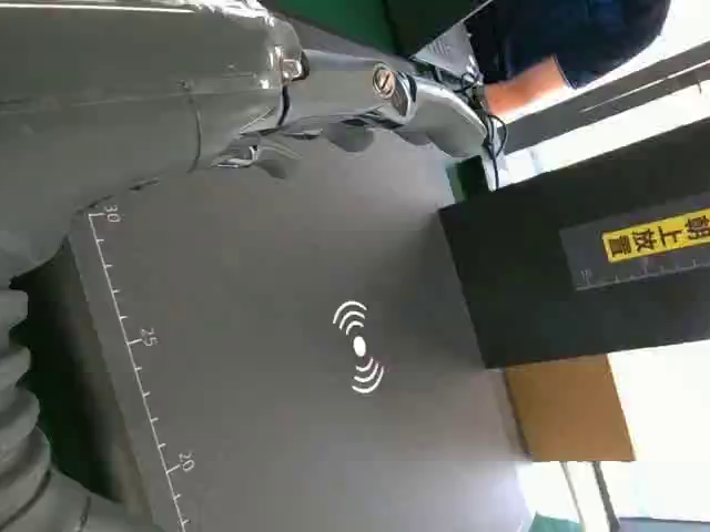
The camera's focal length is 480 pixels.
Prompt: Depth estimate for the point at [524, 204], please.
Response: Roughly 39.2 centimetres.

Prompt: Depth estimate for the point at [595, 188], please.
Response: Roughly 35.8 centimetres.

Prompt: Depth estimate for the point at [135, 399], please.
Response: Roughly 16.6 centimetres.

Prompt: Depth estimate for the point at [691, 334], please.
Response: Roughly 33.0 centimetres.

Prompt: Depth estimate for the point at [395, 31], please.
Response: Roughly 53.4 centimetres.

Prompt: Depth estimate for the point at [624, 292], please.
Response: Roughly 35.4 centimetres.

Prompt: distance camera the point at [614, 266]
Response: Roughly 35.5 centimetres.

